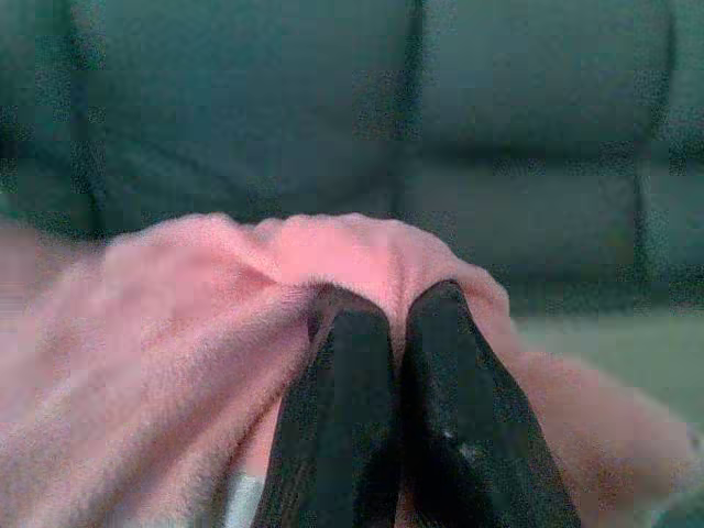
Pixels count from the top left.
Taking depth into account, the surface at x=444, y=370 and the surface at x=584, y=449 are 0.04 m apart.
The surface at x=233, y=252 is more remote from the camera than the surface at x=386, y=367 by 0.05 m.
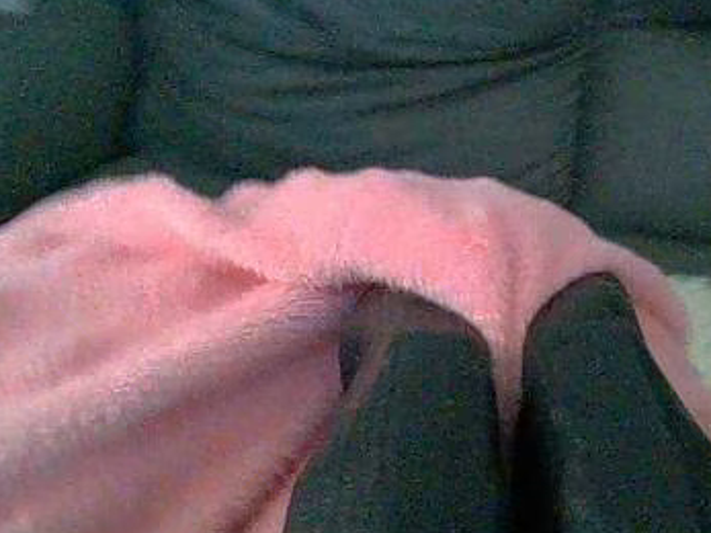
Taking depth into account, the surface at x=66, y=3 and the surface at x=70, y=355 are 0.88 m apart.
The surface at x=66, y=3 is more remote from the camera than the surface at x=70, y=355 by 0.79 m.
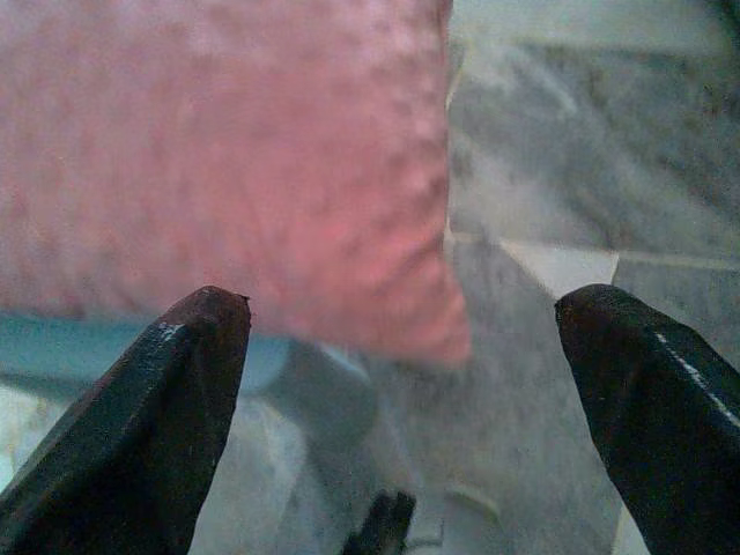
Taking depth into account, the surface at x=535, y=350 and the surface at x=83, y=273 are 0.46 m apart.
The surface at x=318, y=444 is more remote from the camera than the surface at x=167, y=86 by 0.33 m.
